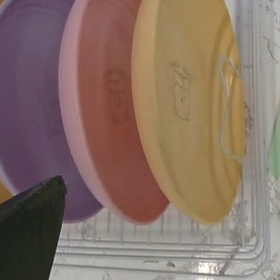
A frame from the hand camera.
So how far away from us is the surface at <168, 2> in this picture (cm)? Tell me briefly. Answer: That's 26.1 centimeters.
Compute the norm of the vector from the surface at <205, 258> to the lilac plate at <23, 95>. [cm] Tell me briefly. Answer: My estimate is 22.2 centimeters.
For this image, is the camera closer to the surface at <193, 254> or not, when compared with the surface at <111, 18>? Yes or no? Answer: no
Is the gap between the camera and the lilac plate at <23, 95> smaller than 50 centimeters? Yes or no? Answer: yes
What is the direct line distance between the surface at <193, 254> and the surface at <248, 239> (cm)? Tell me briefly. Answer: Estimated: 5.5 centimeters.
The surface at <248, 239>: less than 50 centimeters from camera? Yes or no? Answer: yes
